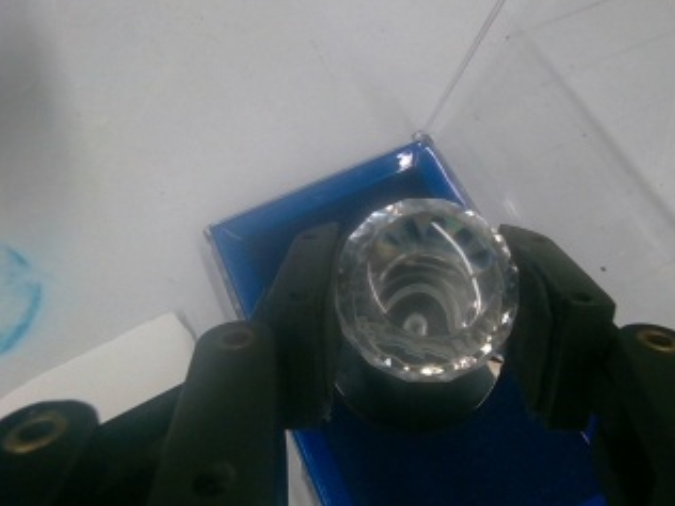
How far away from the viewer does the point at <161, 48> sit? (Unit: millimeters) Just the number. 215
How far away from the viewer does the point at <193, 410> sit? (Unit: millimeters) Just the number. 61
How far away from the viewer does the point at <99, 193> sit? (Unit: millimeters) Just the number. 188
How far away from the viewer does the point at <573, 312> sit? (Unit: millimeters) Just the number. 72
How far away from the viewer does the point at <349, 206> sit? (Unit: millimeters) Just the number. 162
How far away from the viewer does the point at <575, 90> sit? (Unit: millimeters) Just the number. 193
